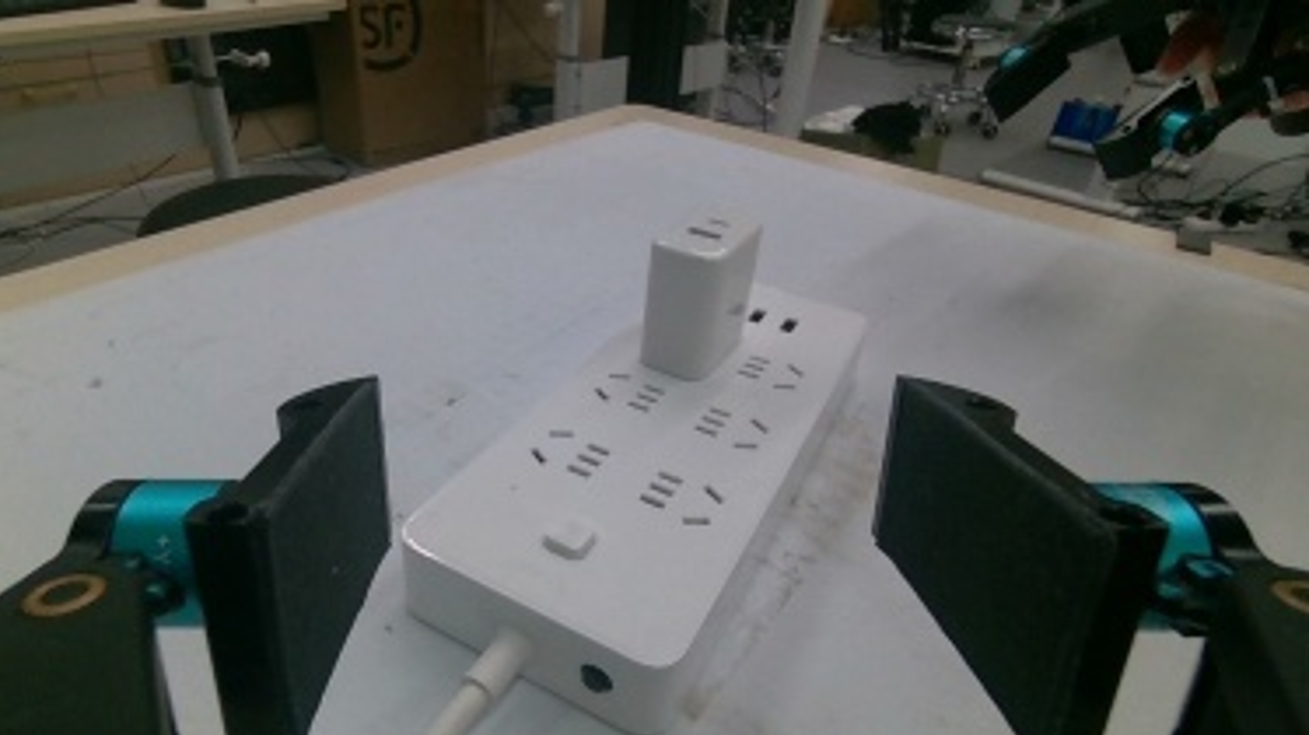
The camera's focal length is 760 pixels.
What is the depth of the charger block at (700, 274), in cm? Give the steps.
Actual size ≈ 5.9 cm
Edges: (683, 379), (710, 217)
Size in the image = sqrt((710 - 683)^2 + (379 - 217)^2) = 164 px
Distance = focal length * actual size / size in the image = 760 * 5.9 / 164 = 27.3 cm
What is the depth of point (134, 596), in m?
0.066
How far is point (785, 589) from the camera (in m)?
0.241
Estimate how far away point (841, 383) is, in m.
0.303
